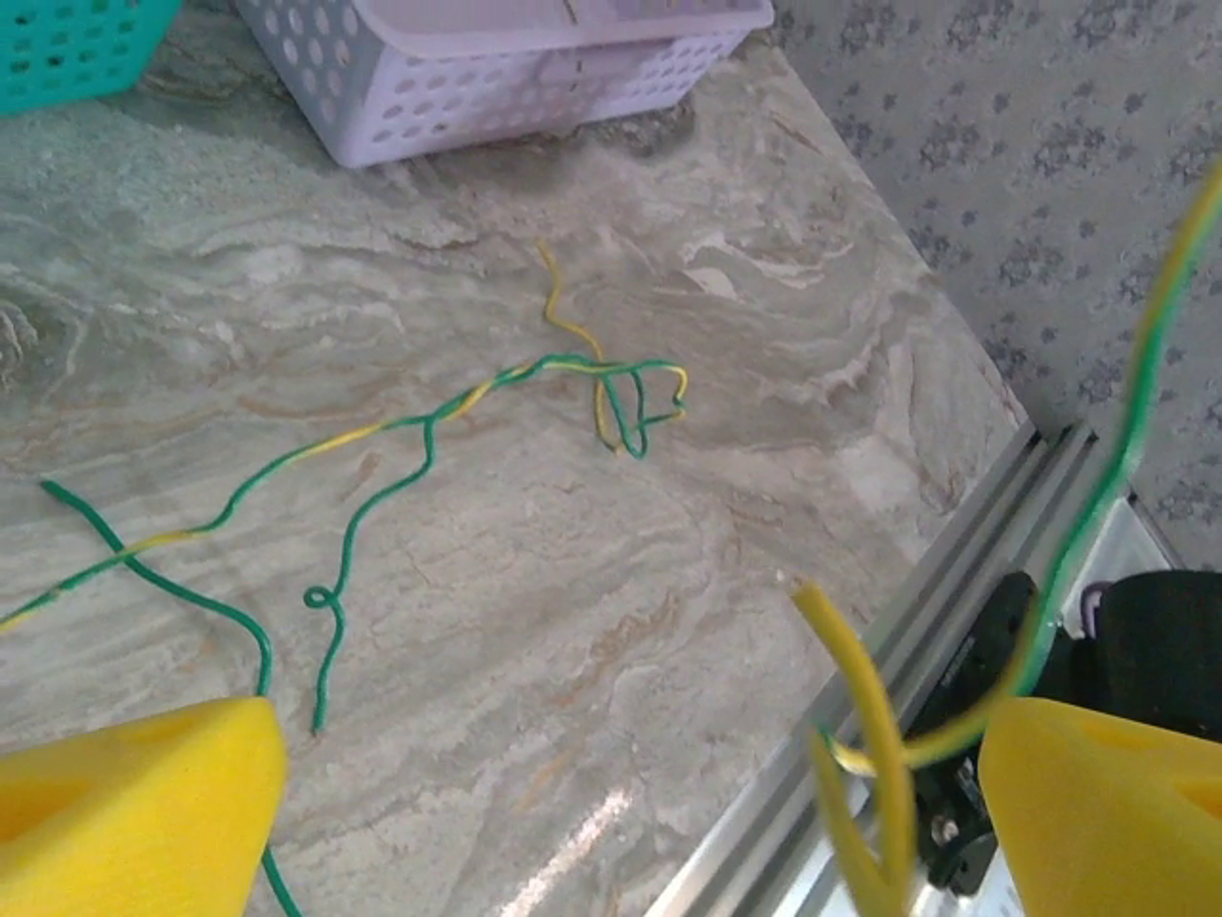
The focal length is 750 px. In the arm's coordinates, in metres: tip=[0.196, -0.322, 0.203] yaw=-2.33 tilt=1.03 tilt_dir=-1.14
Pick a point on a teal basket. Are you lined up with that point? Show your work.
Teal basket: pixel (65, 48)
Where the gripper would land, going straight down: (321, 803)
Gap right in the image ≈ -0.127 m
Gap up in the image ≈ 0.216 m
Image right, in the arm's axes = (cos(yaw), sin(yaw)) = (cos(-2.33), sin(-2.33)) = (-0.688, -0.725)
Image up, in the arm's axes = (-sin(yaw), cos(yaw)) = (0.725, -0.688)
Move = gap right · image right + gap up · image up = -0.127 · (-0.688, -0.725) + 0.216 · (0.725, -0.688) = (0.244, -0.057) m
New position = tip + move = (0.196, -0.322) + (0.244, -0.057) = (0.440, -0.379) m
Distance to move = √(0.244² + (-0.057)²) = 0.251 m
Lined up (within 0.02 m)? 0.251 ≥ 0.02, so no
